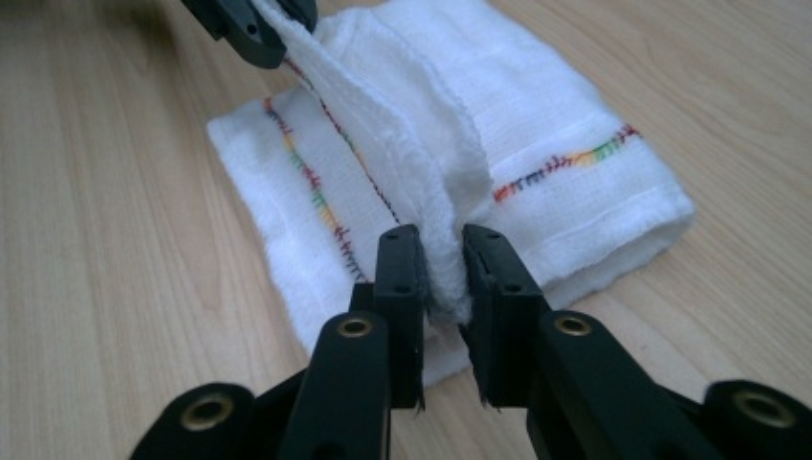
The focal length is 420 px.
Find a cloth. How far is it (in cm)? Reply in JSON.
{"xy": [441, 129], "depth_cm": 11.9}
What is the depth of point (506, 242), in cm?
9.1
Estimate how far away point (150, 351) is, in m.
0.14
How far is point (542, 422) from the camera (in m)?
0.07
